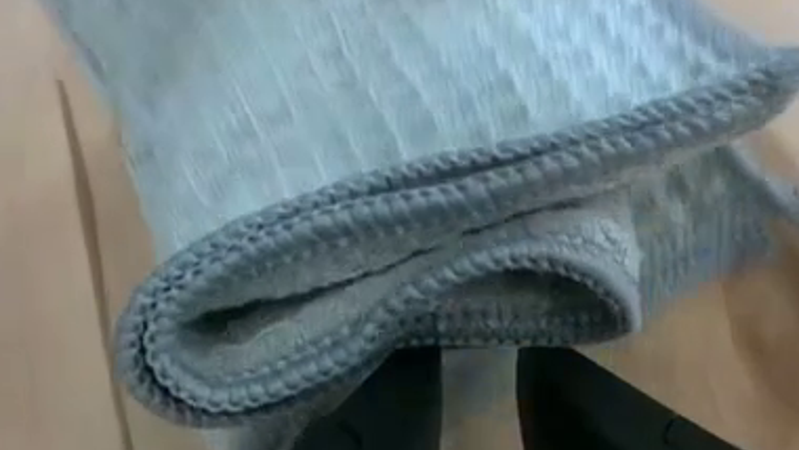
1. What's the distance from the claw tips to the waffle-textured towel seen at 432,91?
44 millimetres
